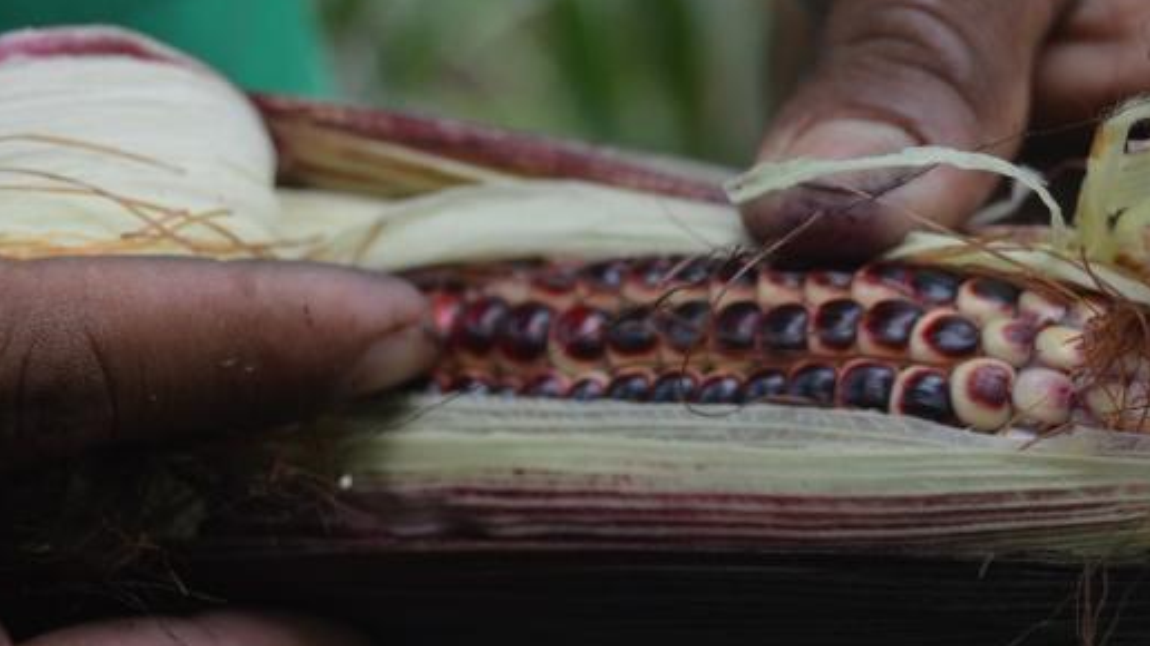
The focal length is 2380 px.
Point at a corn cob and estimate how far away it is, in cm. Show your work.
Pixel: (767, 337)
Edges: (437, 324), (1079, 355)
Size in pixels = √((1079 − 437)² + (355 − 324)²) = 643 px
True size ≈ 8.8 cm
Depth = focal length × true size ÷ size in pixels = 2380 × 8.8 ÷ 643 = 32.6 cm
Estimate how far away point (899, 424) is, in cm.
30.7
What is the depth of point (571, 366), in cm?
33.9
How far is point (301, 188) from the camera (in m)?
0.381
